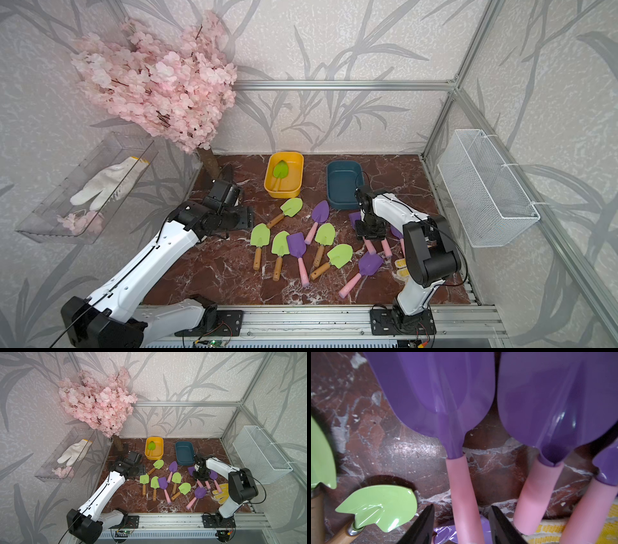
**Find the offset of the purple shovel seen at (437, 393) from the fingertip point, expressed in the gripper frame.**
1.8 centimetres left, 8.6 centimetres up and 2.3 centimetres forward in the hand's frame.

